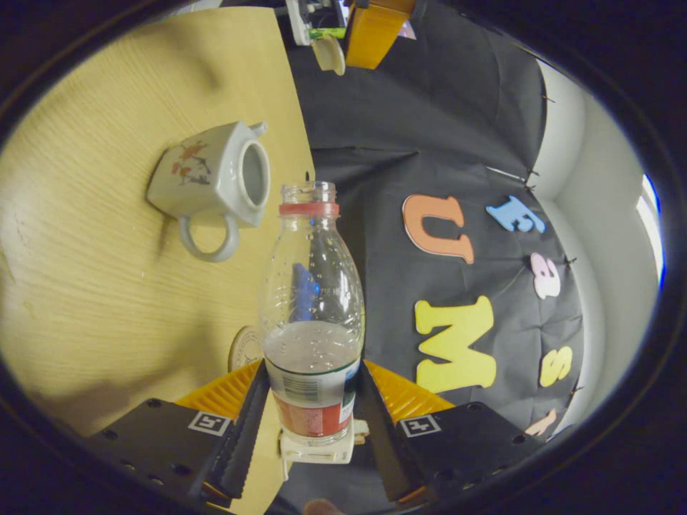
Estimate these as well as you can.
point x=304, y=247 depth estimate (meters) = 0.10
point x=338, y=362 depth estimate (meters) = 0.10
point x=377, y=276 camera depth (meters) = 0.72
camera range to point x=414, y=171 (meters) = 1.03
